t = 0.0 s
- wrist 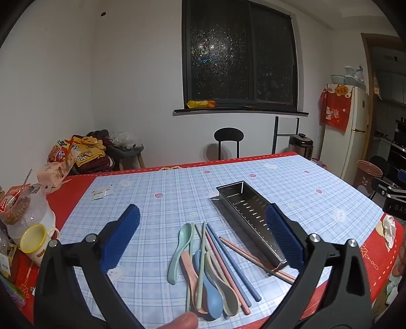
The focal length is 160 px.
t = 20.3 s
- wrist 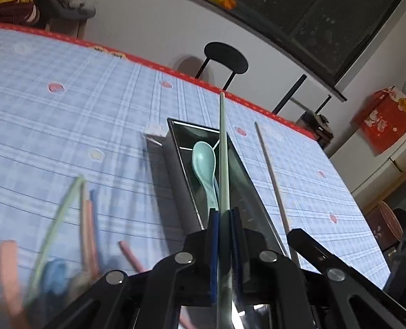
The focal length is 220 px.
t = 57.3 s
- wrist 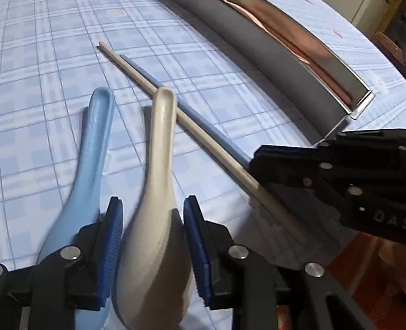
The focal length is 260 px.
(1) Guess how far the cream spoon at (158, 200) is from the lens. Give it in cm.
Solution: about 13.1 centimeters
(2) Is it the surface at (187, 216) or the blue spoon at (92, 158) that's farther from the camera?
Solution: the blue spoon at (92, 158)
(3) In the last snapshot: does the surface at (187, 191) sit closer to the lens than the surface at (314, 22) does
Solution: yes
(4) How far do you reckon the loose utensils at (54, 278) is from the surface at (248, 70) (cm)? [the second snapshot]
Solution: about 138.4 centimeters
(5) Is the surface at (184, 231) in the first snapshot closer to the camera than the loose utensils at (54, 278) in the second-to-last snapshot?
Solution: no
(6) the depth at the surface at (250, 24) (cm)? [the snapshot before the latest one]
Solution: about 103.5 centimeters
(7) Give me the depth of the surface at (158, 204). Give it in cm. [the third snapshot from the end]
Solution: about 44.2 centimeters
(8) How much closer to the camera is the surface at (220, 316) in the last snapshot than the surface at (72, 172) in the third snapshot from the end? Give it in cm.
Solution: 51.8 centimeters
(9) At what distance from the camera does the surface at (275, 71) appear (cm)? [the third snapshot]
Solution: about 23.2 centimeters
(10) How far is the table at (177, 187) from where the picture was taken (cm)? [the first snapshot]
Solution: about 52.6 centimeters
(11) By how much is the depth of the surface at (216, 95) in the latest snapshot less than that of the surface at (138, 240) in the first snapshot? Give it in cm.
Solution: 10.4 centimeters
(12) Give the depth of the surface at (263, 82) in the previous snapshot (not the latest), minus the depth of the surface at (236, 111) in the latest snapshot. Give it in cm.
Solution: 113.9 centimeters
